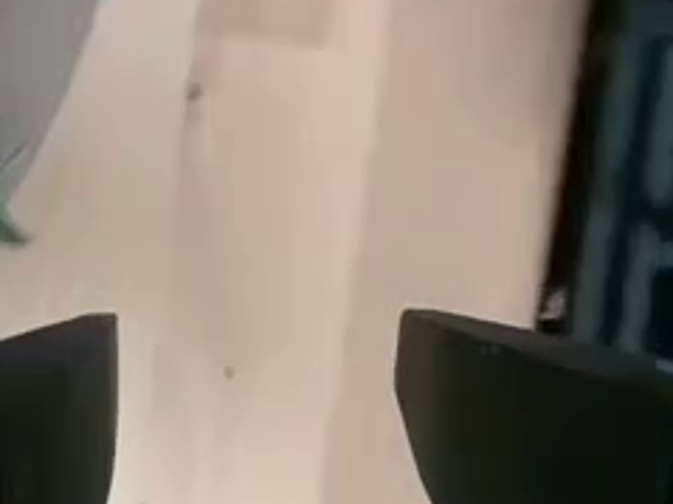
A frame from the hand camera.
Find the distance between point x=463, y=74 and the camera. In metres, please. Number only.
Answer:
0.251
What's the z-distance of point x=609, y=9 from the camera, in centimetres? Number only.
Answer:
25.3
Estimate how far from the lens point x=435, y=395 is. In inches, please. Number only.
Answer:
4.2
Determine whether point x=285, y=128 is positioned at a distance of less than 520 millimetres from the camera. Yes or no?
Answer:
yes
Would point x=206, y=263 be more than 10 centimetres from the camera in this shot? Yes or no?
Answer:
yes
